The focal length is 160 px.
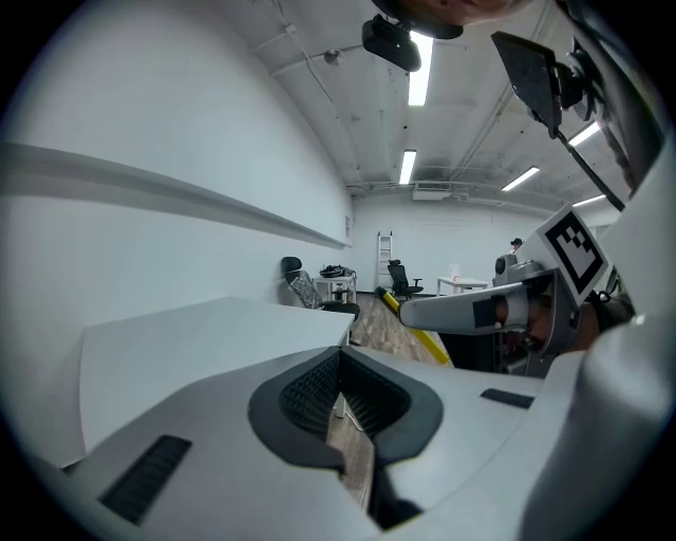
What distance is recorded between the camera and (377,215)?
14.693 ft

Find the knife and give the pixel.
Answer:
(419,337)

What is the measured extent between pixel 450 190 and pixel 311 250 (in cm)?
377.9

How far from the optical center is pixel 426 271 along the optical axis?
4083 mm

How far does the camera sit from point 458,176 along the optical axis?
335.7cm

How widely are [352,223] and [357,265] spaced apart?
1.251 m

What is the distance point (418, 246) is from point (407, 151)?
2642 millimetres

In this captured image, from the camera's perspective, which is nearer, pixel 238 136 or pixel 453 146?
pixel 238 136

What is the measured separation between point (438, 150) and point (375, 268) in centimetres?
332.0

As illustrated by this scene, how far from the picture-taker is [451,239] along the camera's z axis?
12.678 feet

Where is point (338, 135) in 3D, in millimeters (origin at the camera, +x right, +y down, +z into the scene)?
(12, -2244, 2202)

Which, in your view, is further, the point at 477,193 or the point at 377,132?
the point at 477,193

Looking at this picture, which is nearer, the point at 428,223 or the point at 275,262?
the point at 275,262

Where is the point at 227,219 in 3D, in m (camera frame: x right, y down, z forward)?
(-0.877, -0.404, 1.092)

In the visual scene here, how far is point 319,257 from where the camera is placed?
278.3 cm

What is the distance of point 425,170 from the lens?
3.343 meters

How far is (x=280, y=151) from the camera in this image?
1.402 m

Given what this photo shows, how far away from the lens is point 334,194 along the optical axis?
307.9 centimetres
